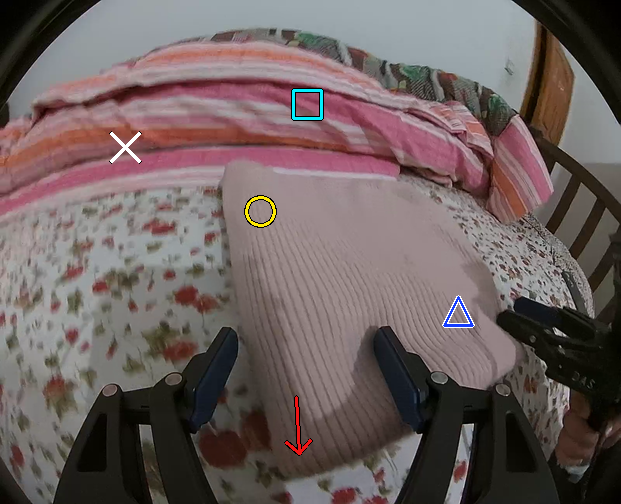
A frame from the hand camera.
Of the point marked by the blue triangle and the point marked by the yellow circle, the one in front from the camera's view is the point marked by the blue triangle.
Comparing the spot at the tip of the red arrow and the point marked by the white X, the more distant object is the point marked by the white X.
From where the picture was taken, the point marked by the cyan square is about 32.5 centimetres away.
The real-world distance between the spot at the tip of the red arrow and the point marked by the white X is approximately 47.4 centimetres.
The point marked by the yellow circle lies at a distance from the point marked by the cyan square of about 26.8 centimetres.
